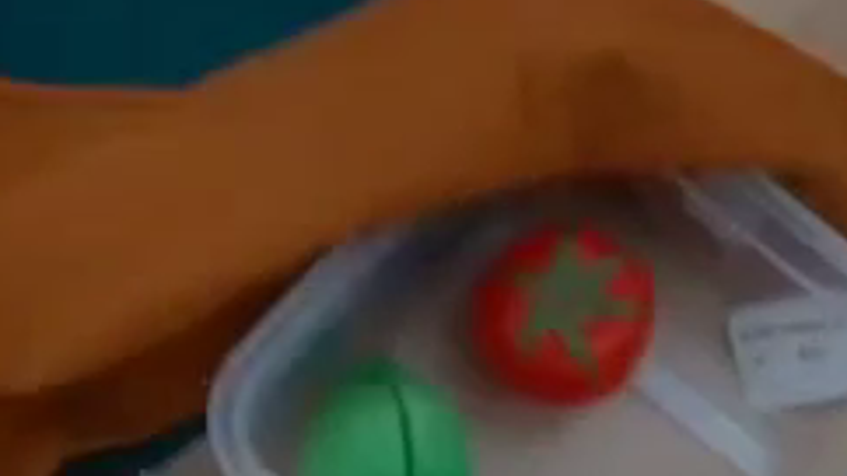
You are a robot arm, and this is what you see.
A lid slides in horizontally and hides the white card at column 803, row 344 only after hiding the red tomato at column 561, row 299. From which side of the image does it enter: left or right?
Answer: left
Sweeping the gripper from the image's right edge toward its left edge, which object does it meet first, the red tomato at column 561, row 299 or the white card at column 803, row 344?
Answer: the white card
